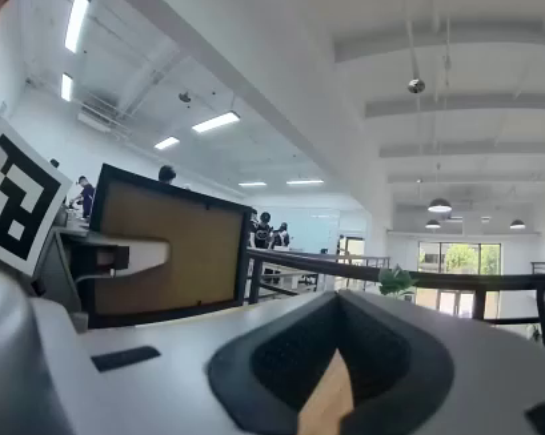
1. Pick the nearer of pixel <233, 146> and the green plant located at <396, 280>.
Between the green plant located at <396, 280> and pixel <233, 146>, the nearer to the camera turns out to be the green plant located at <396, 280>.
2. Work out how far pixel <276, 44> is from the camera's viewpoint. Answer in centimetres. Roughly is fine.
The z-distance from the camera to pixel <276, 44> is 145 centimetres.
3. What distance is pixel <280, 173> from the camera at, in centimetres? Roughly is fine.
Pixel <280, 173> is at a depth of 613 centimetres.
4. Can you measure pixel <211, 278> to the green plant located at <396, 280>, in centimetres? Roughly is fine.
Measured point to point, pixel <211, 278> and the green plant located at <396, 280> are 67 centimetres apart.
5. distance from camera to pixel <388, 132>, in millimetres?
Measured from the camera, pixel <388, 132> is 3433 millimetres away.
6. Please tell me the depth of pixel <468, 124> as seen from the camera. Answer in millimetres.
The estimated depth of pixel <468, 124> from the camera is 2317 millimetres.
